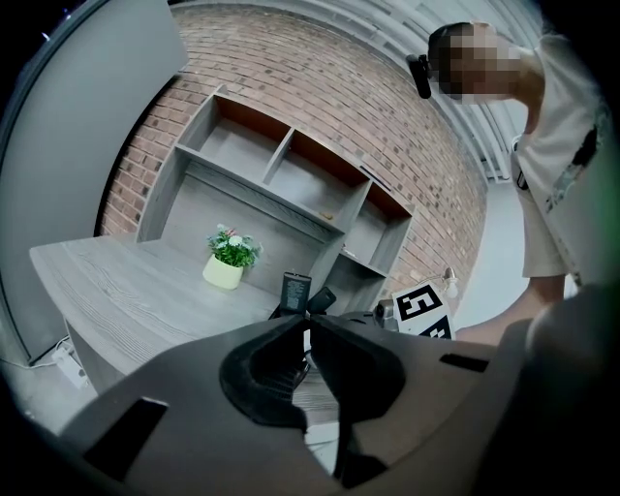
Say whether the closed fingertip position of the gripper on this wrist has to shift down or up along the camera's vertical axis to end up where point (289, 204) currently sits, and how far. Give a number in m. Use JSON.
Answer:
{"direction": "up", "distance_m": 0.182}

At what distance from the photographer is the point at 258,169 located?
488 mm

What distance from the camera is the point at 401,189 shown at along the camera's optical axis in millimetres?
663

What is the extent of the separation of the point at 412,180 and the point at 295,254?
0.747m

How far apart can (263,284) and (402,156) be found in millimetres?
940

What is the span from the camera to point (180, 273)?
0.340 m

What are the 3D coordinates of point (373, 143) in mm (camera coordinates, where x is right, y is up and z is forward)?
(316, 497, 594)

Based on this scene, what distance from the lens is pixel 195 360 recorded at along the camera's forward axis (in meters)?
0.036

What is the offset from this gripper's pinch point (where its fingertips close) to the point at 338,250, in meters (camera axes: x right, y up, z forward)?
(0.088, 0.038, 0.350)

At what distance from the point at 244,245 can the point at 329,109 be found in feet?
2.293

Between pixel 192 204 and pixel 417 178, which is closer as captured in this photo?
pixel 192 204

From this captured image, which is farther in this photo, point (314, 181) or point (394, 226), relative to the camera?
point (394, 226)

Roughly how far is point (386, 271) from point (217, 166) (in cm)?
69.1

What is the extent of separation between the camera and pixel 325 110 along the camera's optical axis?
52.3 cm

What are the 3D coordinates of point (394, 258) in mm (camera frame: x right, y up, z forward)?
(343, -50, 532)

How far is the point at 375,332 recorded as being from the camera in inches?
2.53

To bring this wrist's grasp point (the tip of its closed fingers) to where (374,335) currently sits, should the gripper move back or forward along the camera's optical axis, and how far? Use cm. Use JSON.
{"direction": "back", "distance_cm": 5.0}

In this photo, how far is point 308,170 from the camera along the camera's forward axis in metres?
0.535

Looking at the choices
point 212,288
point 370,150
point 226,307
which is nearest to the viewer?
point 226,307

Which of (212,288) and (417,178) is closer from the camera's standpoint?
(212,288)

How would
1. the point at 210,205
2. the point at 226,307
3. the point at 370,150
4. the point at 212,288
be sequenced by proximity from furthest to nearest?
the point at 370,150, the point at 210,205, the point at 212,288, the point at 226,307

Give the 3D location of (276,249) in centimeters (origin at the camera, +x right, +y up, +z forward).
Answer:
(-12.1, -1.4, 54.5)

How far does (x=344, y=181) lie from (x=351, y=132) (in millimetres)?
267

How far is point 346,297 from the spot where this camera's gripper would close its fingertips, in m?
0.598

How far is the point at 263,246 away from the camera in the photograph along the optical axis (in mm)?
533

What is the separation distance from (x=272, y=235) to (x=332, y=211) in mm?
256

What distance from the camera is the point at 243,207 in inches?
19.38
